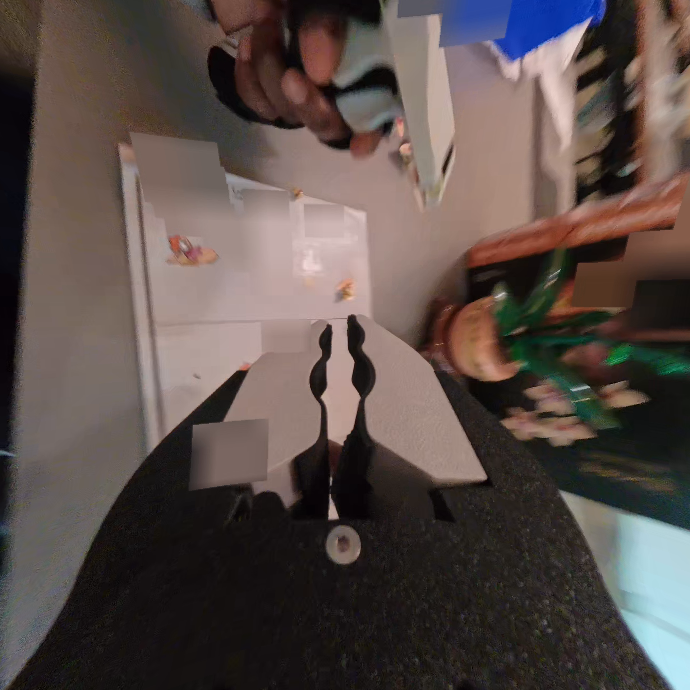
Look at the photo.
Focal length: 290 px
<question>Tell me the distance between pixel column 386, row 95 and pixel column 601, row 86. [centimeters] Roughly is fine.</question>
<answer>I get 272 centimeters.</answer>
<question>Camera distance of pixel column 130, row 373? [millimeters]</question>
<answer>Pixel column 130, row 373 sits about 163 millimeters away.</answer>
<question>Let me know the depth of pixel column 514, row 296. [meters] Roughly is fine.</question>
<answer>Maybe 0.32 meters.</answer>
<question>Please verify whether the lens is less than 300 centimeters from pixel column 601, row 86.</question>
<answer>Yep</answer>
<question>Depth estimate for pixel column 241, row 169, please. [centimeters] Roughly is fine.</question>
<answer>Roughly 20 centimeters from the viewpoint.</answer>
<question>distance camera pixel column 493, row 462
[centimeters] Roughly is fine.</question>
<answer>7 centimeters or so.</answer>
